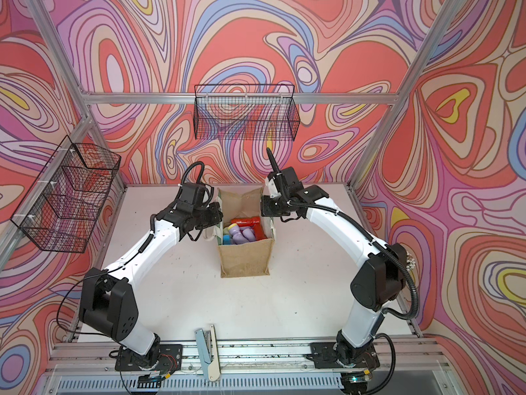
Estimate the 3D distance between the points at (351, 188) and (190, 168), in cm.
96.6
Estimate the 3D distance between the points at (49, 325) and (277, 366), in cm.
72.4
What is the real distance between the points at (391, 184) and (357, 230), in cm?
62.2
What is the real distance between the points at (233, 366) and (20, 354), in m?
0.594
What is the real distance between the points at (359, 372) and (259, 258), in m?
0.451
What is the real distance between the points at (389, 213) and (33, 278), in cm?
127.8
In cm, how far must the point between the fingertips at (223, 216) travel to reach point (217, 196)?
7.6
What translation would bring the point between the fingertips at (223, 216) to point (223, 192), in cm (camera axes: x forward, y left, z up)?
4.5, -0.1, 8.6
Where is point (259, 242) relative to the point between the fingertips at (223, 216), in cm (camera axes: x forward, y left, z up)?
-11.0, -11.3, -7.6
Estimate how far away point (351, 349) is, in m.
0.647
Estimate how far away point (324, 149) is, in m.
1.117
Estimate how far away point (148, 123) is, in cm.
101.0
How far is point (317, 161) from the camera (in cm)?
114.9
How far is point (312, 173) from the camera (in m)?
1.228
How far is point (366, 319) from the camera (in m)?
0.562
